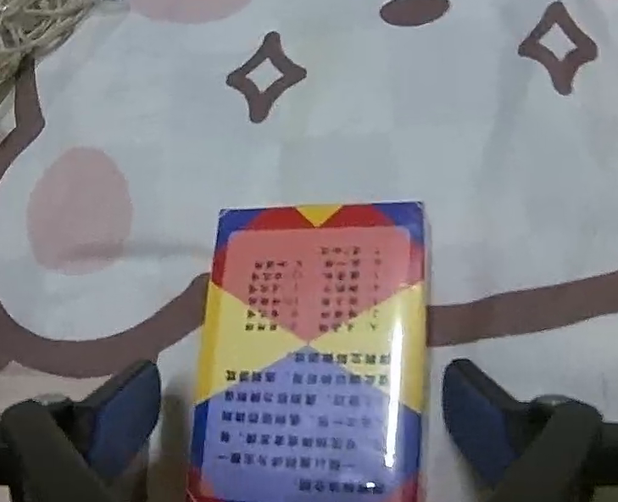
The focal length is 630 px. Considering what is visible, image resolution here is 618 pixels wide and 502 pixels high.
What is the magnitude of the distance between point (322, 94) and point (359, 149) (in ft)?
0.082

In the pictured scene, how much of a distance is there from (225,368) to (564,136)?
0.120 metres

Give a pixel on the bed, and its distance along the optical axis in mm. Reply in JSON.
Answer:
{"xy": [379, 101], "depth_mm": 199}

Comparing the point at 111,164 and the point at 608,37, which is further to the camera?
the point at 111,164

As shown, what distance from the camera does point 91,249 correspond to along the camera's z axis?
20.0 centimetres

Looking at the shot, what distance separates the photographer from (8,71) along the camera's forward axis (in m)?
0.227

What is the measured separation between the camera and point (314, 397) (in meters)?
0.135

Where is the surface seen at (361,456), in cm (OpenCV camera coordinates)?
(1.1, 4.3, 12.8)

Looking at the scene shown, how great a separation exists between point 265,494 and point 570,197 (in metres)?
0.117

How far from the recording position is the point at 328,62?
0.209 metres

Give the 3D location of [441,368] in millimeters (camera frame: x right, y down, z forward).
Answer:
(36, 32, 167)

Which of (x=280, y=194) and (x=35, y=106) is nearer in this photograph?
(x=280, y=194)

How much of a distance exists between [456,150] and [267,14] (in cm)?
8.9

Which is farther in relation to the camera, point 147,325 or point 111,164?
point 111,164

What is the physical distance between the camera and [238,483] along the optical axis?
130 millimetres

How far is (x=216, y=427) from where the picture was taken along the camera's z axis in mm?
136

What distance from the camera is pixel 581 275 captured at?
16.6 cm

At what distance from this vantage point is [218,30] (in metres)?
0.223
